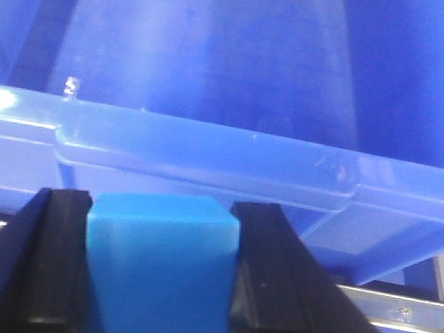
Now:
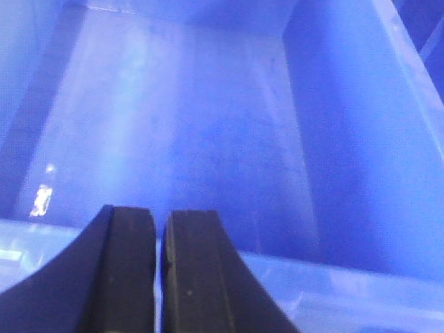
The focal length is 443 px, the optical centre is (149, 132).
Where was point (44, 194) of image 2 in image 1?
[73, 84]
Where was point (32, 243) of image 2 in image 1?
[66, 117]
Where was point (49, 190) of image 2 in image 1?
[78, 80]
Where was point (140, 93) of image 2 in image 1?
out of view
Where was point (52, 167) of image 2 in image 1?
[81, 58]
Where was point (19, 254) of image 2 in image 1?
[52, 127]
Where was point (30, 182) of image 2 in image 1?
[58, 71]
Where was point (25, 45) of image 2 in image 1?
out of view
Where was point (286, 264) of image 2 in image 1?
[341, 153]
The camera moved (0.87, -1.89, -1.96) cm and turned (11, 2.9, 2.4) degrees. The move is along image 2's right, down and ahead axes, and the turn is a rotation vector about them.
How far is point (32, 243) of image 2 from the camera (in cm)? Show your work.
Match in image 1: (66, 117)
Lens distortion: small
With the camera's turn undone = (66, 117) rotated by (-11, -2.9, -2.4) degrees = (42, 207)
Disparity in y = 207 - 243 = -36 px
Pixels from centre = 207 - 132 = 75 px
Depth = (focal length · move down - pixels from centre · move ahead) / disparity = (443 · (-1.89) - 75 · (-1.96)) / (-36) = (-837.27 - (-147)) / (-36) = -690.27 / (-36) = 19.2 cm
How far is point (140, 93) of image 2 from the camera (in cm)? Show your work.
Match in image 1: out of view, so can't triangulate
Estimated depth ≈ 51.0 cm
